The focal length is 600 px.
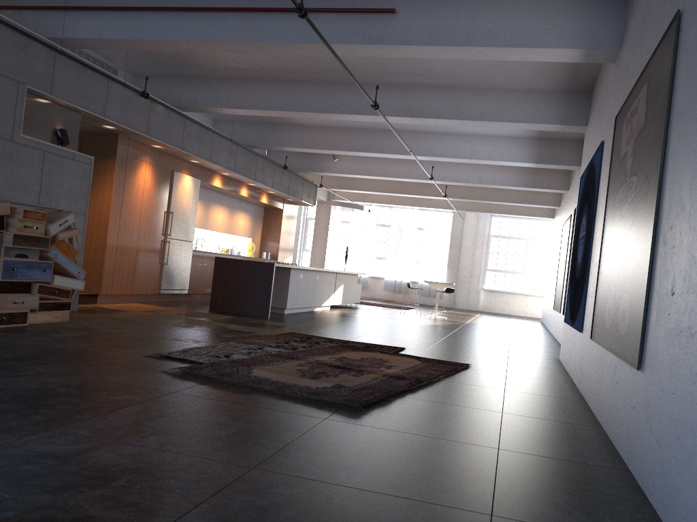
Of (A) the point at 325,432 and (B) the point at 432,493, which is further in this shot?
(A) the point at 325,432

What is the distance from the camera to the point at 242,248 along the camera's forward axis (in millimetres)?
15985

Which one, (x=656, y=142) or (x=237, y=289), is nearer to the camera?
(x=656, y=142)

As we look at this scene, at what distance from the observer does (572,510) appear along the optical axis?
2.74 metres

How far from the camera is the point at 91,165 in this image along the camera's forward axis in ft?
27.3

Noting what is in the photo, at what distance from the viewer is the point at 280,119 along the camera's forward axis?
41.5ft

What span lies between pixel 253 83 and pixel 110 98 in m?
2.39

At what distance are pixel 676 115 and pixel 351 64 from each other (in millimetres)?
6183

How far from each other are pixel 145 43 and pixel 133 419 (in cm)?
562

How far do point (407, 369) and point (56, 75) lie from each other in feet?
18.7

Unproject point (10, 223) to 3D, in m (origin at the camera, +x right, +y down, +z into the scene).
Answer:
(-3.79, -0.53, 6.28)

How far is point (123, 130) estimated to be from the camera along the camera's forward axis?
30.2ft

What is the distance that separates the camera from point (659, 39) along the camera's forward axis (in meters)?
4.07

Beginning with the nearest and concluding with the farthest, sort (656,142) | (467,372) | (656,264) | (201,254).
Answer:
(656,264)
(656,142)
(467,372)
(201,254)

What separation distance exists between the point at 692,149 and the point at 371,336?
22.1 feet

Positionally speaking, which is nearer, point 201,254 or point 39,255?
point 39,255

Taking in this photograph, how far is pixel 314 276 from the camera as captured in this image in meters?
13.0

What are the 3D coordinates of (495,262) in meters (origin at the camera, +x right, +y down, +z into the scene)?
(4.70, -0.47, 23.39)

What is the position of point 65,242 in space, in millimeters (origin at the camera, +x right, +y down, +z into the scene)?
(-3619, -373, 7055)

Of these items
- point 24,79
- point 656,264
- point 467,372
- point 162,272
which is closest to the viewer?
point 656,264

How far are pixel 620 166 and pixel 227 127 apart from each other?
10074 mm

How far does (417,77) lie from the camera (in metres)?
9.01

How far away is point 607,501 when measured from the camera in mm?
2903
